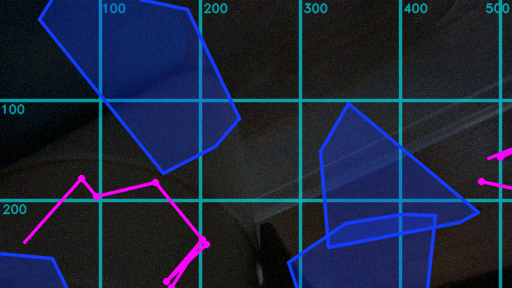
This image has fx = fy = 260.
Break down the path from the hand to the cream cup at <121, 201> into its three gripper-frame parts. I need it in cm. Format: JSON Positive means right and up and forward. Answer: {"right_cm": -3.2, "up_cm": 3.1, "forward_cm": -2.0}
